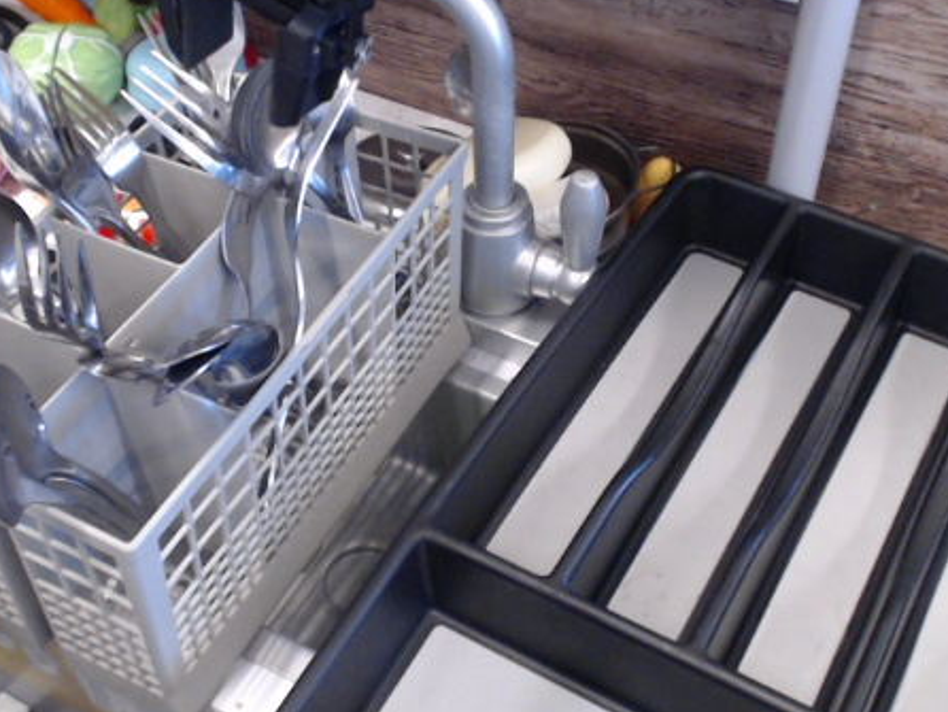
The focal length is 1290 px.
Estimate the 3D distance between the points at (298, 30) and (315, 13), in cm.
0.8
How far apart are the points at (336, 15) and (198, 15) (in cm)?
7.0
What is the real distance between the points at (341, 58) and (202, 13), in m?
0.073
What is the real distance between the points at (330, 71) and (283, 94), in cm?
2.3
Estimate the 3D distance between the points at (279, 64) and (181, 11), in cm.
5.0
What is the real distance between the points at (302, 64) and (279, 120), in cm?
3.7
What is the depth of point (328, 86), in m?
0.493
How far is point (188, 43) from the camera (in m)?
0.497
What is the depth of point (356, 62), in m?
0.458
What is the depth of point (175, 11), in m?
0.481
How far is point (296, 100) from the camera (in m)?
0.473
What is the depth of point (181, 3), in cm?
47.9
